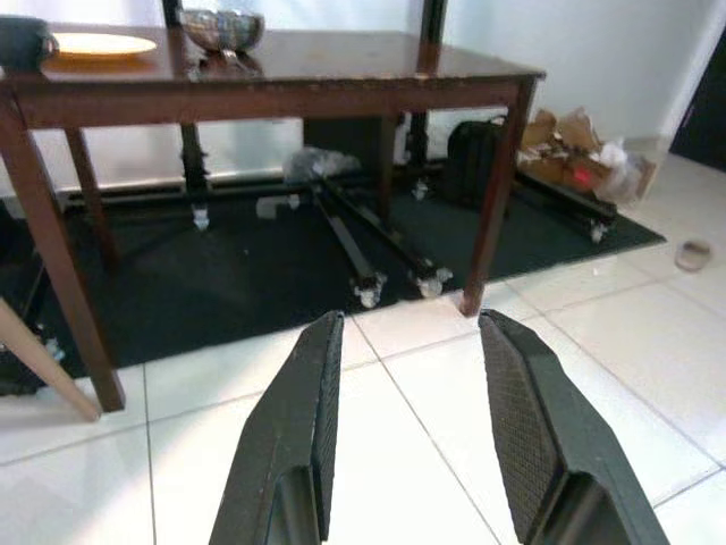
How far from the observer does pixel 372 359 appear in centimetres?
108.0

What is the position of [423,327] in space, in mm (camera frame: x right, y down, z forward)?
(155, 156, 1185)

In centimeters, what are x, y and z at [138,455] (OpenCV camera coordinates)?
(-41.1, 34.7, 84.2)

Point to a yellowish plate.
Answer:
[103, 45]

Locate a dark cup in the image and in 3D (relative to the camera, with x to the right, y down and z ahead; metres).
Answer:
(22, 40), at (-0.448, -0.297, 0.607)

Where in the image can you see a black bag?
(471, 164)

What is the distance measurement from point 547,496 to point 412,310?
1.181 meters

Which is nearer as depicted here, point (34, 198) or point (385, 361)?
point (34, 198)

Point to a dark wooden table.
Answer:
[285,70]

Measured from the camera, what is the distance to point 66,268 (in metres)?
0.730

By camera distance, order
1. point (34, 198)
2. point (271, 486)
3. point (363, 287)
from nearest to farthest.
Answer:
point (271, 486) → point (34, 198) → point (363, 287)

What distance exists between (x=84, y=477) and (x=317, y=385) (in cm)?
93.7

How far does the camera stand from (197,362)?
41.34 inches

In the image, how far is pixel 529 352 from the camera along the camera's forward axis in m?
0.085

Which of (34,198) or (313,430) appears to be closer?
(313,430)

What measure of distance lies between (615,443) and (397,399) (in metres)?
0.942

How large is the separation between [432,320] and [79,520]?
83.6 cm

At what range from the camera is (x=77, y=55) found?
723 mm

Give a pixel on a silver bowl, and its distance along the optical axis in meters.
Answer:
(221, 24), 0.827 meters

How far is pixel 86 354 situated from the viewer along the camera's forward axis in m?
0.825

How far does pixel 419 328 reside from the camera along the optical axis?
1180 millimetres

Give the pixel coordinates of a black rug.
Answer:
(227, 274)

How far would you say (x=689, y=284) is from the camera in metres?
1.402
